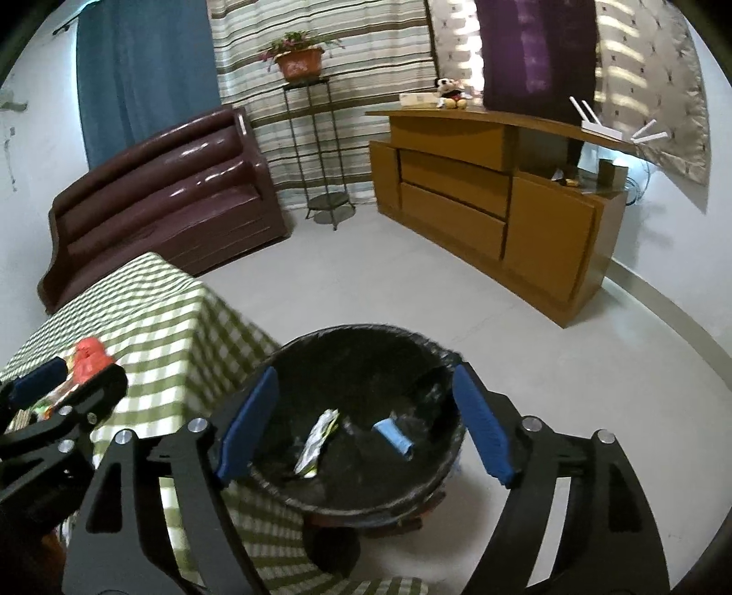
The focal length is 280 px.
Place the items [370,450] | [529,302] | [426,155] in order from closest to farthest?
1. [370,450]
2. [529,302]
3. [426,155]

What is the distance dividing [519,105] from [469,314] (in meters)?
1.027

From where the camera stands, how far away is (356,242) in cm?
154.6

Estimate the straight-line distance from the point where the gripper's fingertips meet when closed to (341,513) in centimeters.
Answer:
12.6

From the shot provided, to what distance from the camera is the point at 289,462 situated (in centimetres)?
26.9

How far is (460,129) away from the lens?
2.788 ft

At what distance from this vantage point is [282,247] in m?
1.632

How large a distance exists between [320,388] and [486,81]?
5.088ft

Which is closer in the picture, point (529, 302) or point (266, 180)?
point (529, 302)

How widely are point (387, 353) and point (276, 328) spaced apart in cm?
86.1

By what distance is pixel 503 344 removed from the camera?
865 mm

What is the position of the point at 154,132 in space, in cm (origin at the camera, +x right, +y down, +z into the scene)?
(-158.1, -121.8, 139.4)

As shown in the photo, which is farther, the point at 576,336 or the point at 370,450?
the point at 576,336

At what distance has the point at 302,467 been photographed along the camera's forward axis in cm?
26.5

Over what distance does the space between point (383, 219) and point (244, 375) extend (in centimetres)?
153.3

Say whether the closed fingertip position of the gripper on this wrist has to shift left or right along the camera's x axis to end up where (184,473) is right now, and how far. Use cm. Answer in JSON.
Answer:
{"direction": "left", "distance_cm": 4.6}

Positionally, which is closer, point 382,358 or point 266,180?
point 382,358

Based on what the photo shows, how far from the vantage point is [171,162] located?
149.7 centimetres

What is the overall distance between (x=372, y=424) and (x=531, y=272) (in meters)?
0.853

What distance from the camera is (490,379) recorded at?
0.772 metres

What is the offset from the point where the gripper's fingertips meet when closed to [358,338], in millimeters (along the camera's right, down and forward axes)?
(-10, 14, 205)

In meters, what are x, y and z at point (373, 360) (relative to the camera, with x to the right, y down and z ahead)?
(0.009, 0.080, 0.342)

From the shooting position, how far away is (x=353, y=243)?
1.541 meters

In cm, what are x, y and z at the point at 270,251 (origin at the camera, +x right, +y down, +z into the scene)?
(-57.3, -25.9, 160.9)

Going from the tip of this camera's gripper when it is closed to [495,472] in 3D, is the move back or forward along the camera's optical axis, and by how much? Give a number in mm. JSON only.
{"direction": "back", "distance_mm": 67}

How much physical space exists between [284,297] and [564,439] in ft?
4.141

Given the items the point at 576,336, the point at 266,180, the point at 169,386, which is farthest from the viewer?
the point at 266,180
